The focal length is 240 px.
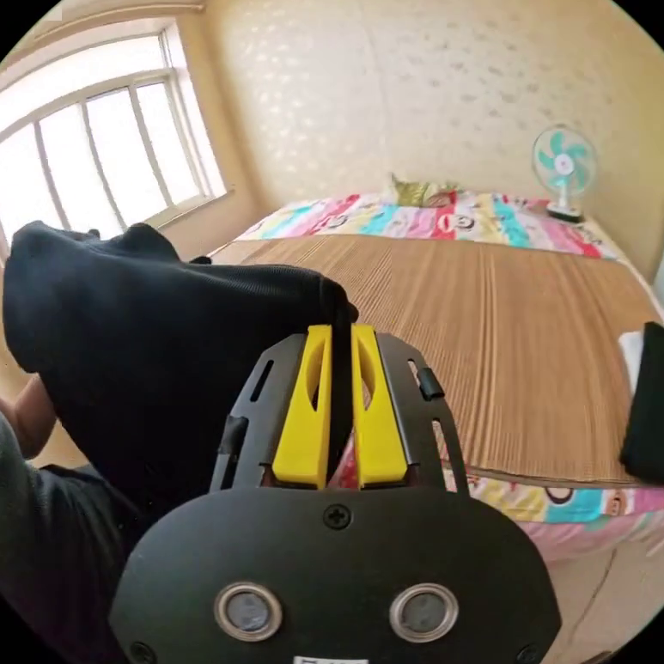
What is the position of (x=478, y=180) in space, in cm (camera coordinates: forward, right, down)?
(114.7, 89.2, -92.8)

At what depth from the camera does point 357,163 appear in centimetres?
146.1

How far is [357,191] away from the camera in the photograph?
63.35 inches

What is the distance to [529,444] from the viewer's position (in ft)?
0.872

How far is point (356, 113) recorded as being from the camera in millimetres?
1208

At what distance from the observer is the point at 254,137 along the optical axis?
1.624 meters

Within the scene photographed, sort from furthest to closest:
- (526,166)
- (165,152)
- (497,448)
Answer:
(165,152) > (526,166) > (497,448)

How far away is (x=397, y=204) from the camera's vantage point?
127.3 cm

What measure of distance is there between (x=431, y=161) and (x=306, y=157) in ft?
3.139

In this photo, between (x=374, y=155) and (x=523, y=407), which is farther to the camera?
(x=374, y=155)

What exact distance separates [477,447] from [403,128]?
1694mm

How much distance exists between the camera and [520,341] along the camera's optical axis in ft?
1.335

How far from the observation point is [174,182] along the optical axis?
59.82 inches

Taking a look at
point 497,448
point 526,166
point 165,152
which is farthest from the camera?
point 165,152

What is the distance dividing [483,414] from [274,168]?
225.1cm

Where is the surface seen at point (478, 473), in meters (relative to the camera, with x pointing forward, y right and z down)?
(0.262, 0.200, 0.195)

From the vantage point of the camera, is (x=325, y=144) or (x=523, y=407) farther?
(x=325, y=144)

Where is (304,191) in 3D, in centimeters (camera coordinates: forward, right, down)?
(182.5, -23.5, -117.2)

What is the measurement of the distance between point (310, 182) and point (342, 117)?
23.28 inches

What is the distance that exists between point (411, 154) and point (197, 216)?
1.666 metres

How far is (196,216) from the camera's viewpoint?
165.8 cm

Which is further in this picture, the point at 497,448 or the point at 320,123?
the point at 320,123

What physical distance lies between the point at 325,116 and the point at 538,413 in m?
1.970
